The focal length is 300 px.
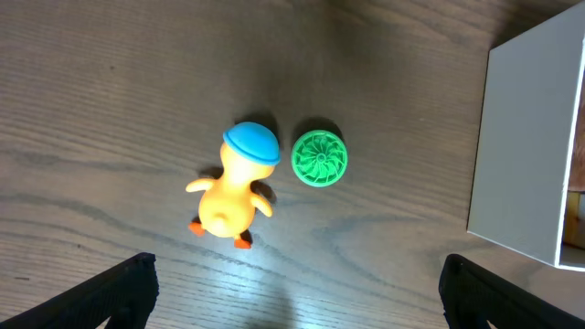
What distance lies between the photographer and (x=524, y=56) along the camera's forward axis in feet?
0.816

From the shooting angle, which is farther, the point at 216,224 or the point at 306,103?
the point at 306,103

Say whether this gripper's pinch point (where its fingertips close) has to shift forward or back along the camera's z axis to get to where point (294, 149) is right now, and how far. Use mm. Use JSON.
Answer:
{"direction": "forward", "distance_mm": 176}

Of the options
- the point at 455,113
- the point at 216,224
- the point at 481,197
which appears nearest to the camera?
the point at 216,224

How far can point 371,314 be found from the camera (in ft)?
0.988

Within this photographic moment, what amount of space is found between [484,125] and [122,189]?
36.1 cm

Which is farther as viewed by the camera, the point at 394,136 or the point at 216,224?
the point at 394,136

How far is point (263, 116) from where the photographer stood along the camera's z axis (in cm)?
29.2

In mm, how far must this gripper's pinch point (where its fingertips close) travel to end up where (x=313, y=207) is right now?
202

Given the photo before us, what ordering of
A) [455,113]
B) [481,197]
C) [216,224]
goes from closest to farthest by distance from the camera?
[216,224] → [481,197] → [455,113]

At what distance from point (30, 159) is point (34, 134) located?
0.024 meters

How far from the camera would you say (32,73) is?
0.284 metres

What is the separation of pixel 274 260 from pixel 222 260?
5.2 centimetres

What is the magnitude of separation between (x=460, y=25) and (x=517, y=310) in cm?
31.4

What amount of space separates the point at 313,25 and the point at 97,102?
0.225 meters

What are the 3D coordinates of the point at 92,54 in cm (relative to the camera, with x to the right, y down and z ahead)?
(-19.6, -10.8, 28.5)

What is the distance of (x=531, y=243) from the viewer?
0.692 ft

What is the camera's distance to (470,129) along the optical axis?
0.983 feet

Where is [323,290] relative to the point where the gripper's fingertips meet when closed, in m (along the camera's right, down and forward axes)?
(0.030, 0.092, 0.203)

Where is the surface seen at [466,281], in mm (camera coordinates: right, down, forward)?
(47, 32, 80)

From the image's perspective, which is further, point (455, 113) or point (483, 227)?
point (455, 113)

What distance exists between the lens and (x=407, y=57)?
296 mm

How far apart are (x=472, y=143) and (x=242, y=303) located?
28.3cm

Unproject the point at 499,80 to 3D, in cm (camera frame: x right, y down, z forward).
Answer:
(19.2, -7.9, 27.6)

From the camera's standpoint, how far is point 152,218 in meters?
0.291

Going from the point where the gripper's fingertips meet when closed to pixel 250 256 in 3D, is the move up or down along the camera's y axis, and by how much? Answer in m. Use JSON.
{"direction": "down", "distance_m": 0.057}

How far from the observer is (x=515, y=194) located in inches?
9.22
